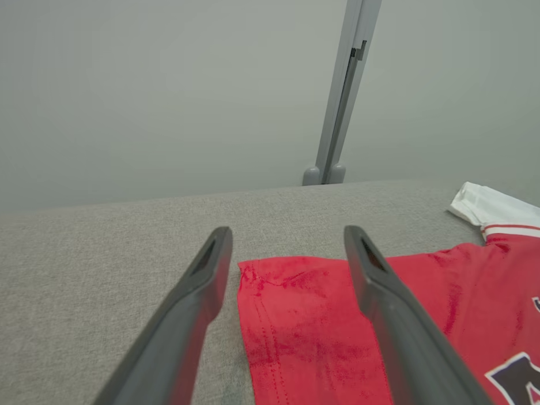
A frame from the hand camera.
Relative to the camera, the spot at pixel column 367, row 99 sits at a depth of 24 inches.
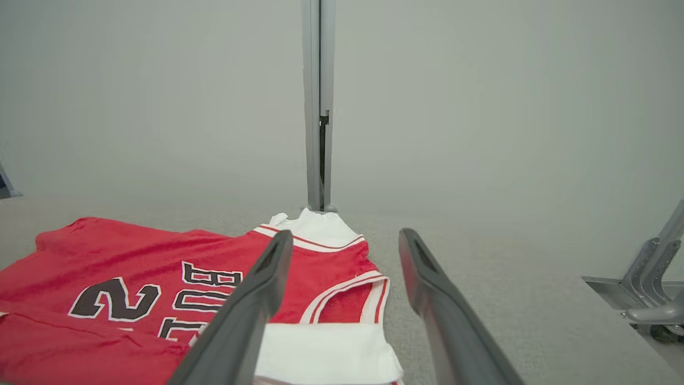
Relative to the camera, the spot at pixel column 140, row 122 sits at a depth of 27 inches.
